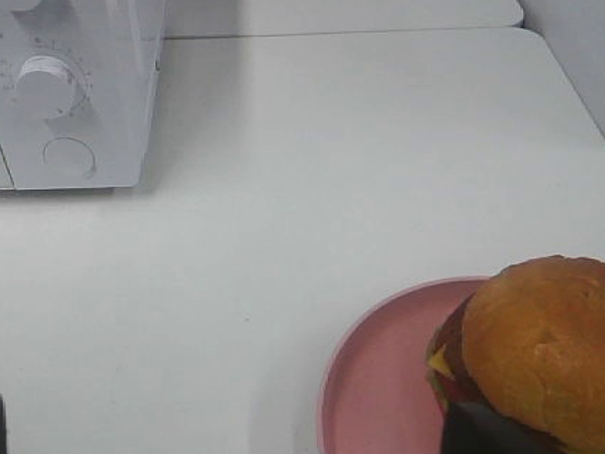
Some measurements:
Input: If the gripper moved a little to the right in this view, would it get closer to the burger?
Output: yes
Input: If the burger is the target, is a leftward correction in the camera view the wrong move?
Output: yes
